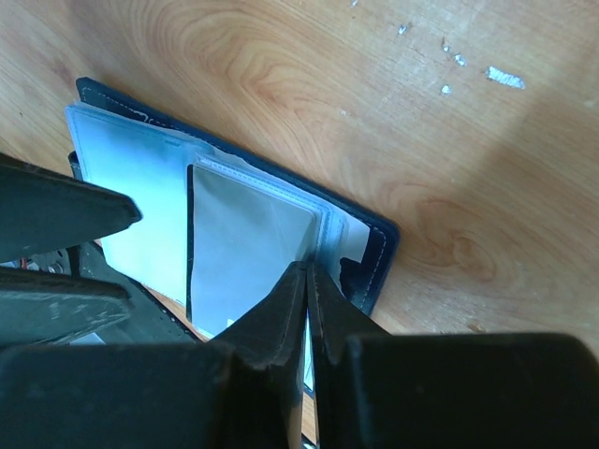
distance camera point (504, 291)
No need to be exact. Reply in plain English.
About 11 cm.
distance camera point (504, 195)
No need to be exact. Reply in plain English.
About 10 cm.
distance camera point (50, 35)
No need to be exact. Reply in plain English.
About 19 cm.
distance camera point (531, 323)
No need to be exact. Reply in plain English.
About 11 cm.
